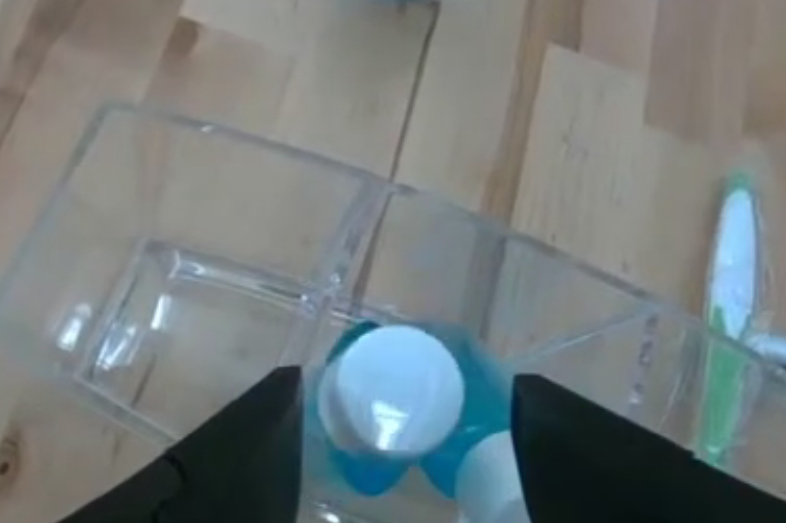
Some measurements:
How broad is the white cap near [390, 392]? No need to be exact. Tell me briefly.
23 millimetres
